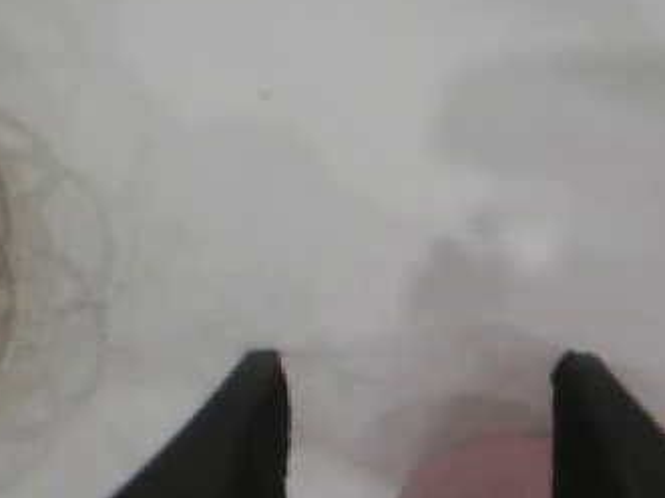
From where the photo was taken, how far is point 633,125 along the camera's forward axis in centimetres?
24.1

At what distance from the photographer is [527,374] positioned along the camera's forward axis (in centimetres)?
24.9

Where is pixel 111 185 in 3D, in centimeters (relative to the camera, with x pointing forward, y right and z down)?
(28.2, -5.9, -1.7)

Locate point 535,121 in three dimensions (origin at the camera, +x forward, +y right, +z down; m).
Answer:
(0.248, 0.050, -0.031)

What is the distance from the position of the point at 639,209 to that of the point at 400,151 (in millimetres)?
61

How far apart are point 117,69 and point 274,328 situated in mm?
82

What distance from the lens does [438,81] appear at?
255mm

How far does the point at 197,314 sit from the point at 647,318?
11.4 cm

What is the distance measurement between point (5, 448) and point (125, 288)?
5.4 cm

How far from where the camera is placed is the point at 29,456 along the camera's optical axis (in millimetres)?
289

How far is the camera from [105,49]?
282mm

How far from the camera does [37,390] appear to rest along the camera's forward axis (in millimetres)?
288

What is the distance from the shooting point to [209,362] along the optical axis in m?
0.274

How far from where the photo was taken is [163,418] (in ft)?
0.910

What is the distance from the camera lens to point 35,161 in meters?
0.288

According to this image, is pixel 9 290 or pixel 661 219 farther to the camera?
pixel 9 290

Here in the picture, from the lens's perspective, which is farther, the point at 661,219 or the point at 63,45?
the point at 63,45

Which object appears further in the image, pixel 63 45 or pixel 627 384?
pixel 63 45

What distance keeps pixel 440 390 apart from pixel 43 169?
0.123 m

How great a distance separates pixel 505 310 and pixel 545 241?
19 mm

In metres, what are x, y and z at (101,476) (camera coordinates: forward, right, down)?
(0.282, -0.059, 0.059)
